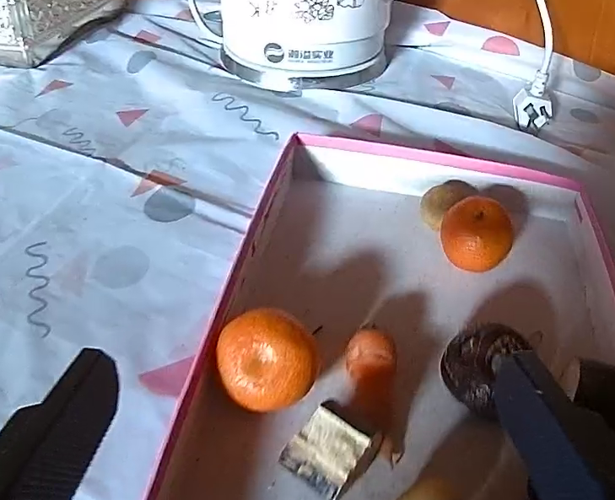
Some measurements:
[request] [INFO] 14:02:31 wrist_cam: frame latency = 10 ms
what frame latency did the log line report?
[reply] The log line reported a frame latency of 10 ms.
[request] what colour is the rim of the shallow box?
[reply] pink
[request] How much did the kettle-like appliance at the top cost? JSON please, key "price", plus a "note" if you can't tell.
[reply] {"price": null, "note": "can't tell the price from the photo"}
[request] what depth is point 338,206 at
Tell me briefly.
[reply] I'd estimate 30.1 cm.
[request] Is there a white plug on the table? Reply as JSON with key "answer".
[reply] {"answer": "yes"}
